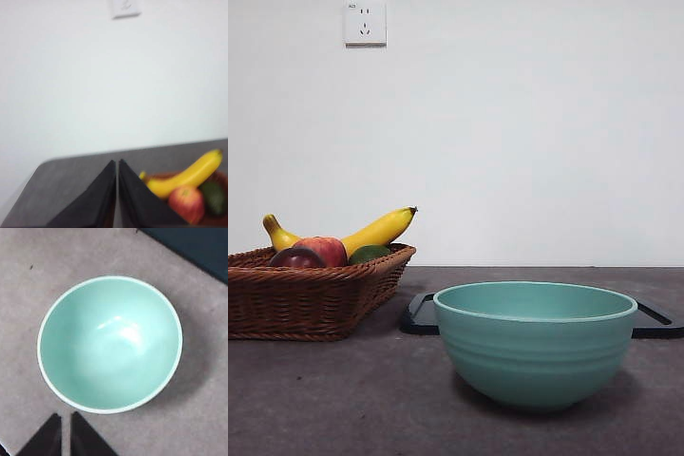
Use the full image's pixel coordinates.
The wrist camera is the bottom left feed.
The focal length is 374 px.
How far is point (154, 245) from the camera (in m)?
0.391
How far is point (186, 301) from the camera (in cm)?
36.0
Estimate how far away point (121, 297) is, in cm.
34.2
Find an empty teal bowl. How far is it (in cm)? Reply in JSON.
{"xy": [111, 343], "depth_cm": 36.3}
